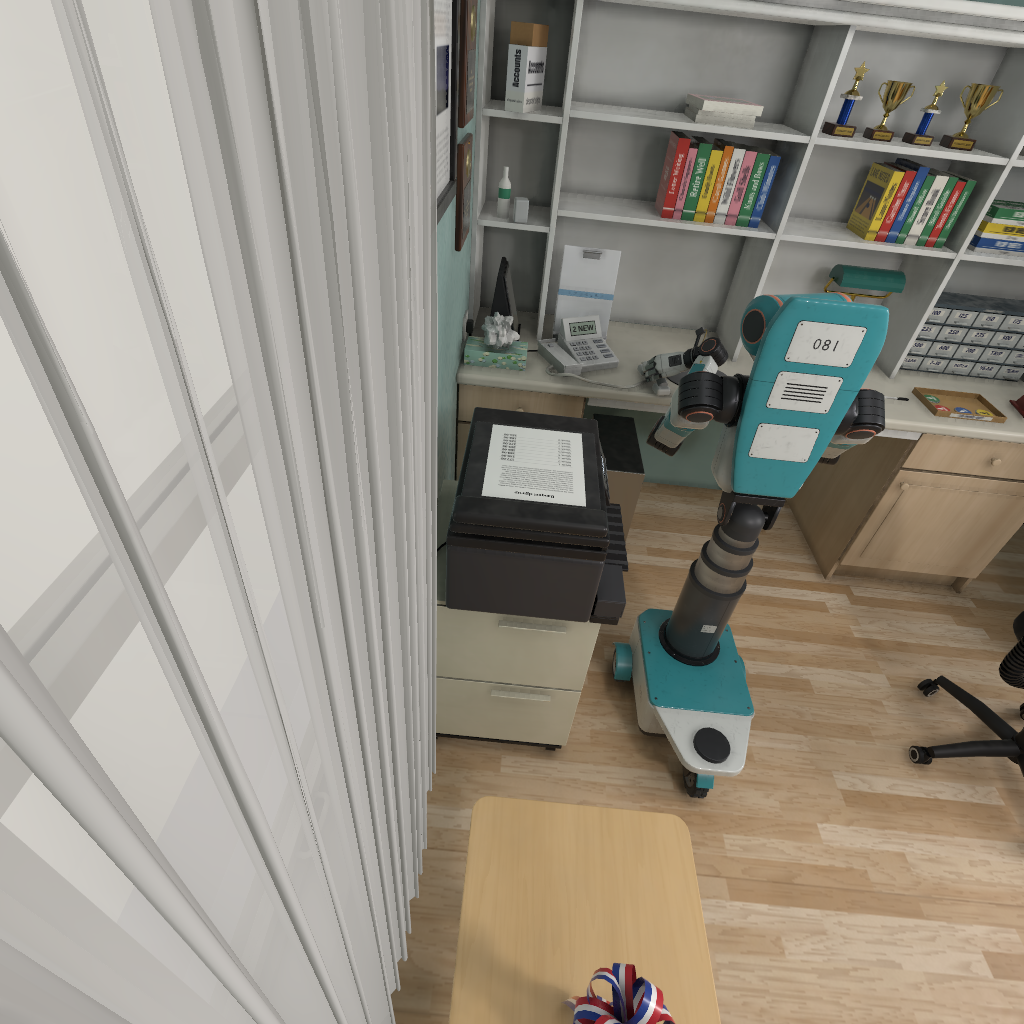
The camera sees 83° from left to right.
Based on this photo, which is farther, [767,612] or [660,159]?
[767,612]

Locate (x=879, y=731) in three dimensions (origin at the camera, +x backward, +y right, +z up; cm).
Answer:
(-194.4, 123.0, -73.5)

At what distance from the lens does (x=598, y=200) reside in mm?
2048

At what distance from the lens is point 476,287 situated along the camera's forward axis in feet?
7.054

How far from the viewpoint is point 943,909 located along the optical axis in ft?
5.078

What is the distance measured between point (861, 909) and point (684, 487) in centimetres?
181.2

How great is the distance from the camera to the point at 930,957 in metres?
1.461

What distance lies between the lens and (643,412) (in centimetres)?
266.9

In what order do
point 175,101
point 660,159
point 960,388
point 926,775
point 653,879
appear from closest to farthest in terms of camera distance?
point 653,879 < point 175,101 < point 926,775 < point 660,159 < point 960,388

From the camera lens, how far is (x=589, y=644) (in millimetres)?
1409

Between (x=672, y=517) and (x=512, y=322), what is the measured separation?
1247 mm

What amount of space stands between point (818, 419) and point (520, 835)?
1.085 meters

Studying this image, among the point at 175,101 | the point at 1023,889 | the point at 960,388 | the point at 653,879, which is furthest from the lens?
the point at 960,388

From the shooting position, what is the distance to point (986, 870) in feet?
5.358

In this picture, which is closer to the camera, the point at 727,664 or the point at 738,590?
the point at 738,590

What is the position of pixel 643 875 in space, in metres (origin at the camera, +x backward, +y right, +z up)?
(-0.948, 0.215, -0.593)

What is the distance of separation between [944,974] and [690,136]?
8.277 feet

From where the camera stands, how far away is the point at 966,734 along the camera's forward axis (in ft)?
6.442

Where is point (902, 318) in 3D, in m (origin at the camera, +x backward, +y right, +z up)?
(-2.149, 1.445, 0.716)

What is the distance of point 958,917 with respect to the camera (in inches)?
60.48

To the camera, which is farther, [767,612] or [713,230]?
[767,612]

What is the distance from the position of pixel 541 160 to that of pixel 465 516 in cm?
155.7

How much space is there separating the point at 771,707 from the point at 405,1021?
54.95 inches
